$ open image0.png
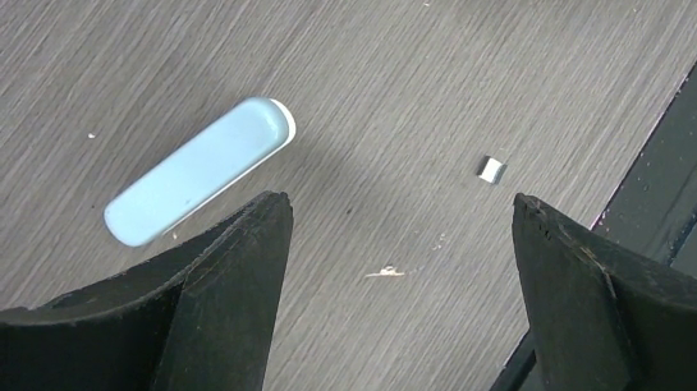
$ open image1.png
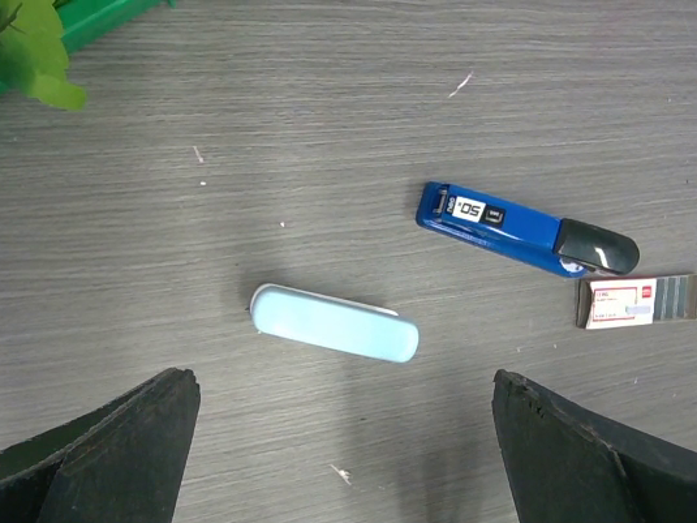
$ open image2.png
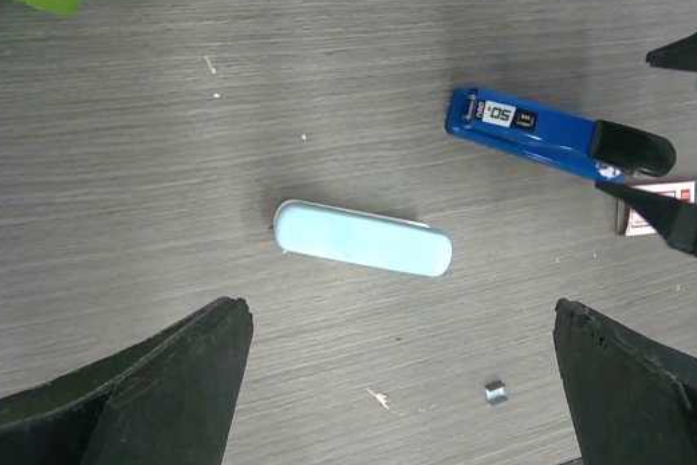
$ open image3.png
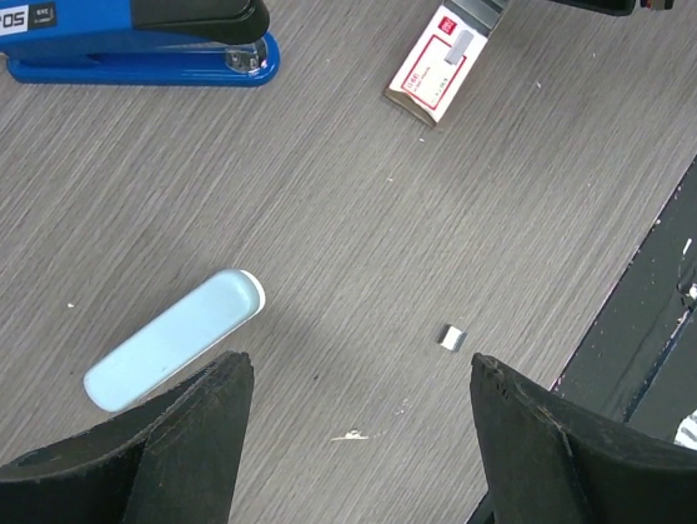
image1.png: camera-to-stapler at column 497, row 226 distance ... 336 millimeters
